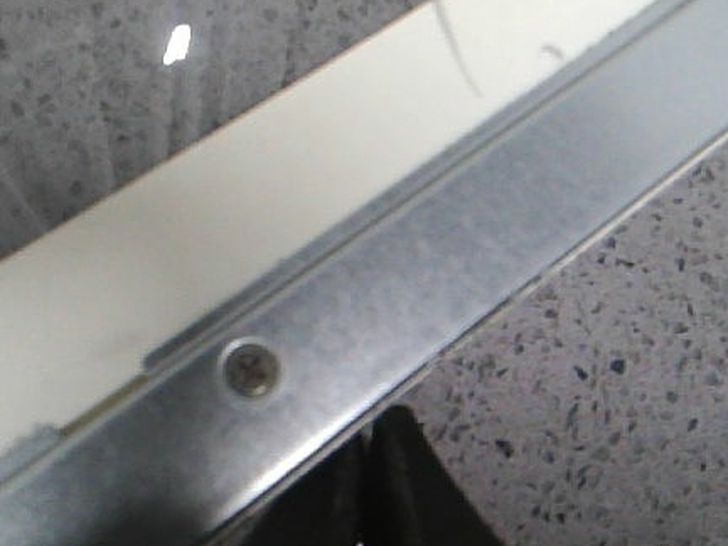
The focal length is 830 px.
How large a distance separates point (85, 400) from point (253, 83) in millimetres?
79

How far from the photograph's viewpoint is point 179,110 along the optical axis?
150 millimetres

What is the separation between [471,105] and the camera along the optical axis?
0.107 meters

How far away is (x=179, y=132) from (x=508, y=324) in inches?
2.76

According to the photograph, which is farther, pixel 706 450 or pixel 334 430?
pixel 706 450

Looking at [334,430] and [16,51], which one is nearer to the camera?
[334,430]

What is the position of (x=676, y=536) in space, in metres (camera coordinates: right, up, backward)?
(0.057, -0.048, -0.156)

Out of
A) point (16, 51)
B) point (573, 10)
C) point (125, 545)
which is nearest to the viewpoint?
point (125, 545)

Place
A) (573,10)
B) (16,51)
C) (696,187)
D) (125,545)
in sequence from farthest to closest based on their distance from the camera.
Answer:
(696,187) > (16,51) > (573,10) > (125,545)

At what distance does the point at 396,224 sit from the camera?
0.325ft

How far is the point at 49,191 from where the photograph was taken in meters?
0.143

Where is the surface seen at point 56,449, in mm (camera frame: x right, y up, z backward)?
(-32, -18, -89)

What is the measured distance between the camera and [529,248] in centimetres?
10.0

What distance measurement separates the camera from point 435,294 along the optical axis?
0.098 m

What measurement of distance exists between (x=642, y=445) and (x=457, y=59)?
0.285 ft

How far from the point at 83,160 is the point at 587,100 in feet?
0.286

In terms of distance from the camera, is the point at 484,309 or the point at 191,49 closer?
the point at 484,309

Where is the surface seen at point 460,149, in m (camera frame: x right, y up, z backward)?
(0.012, 0.016, -0.105)

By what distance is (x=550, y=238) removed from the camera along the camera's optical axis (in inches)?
3.97

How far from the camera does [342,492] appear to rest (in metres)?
0.089

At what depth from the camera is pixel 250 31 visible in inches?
6.11

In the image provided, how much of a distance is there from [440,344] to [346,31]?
0.276 ft

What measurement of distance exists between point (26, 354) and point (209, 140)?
3.3cm
